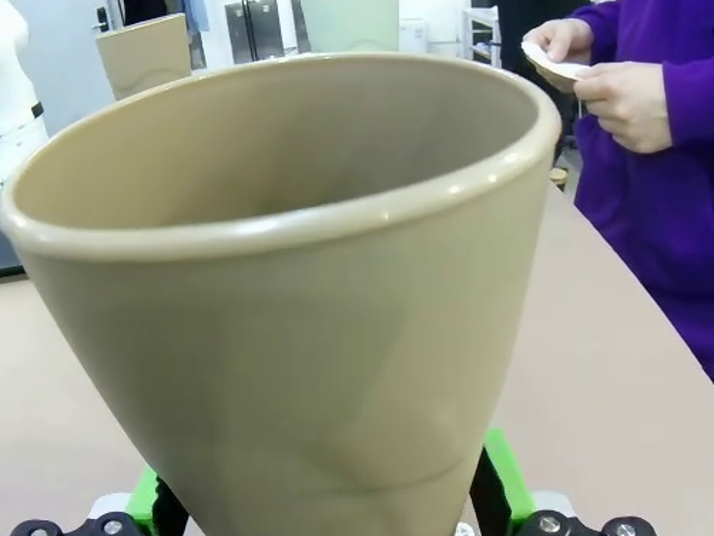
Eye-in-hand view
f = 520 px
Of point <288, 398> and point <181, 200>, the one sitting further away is point <181, 200>.
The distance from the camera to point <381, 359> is 58 mm.
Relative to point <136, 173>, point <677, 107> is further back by 266 mm.
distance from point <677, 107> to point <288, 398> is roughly 433 mm
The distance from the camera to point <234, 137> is 102 mm.
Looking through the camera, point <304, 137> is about 105 mm away.
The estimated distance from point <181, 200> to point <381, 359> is 62 mm.
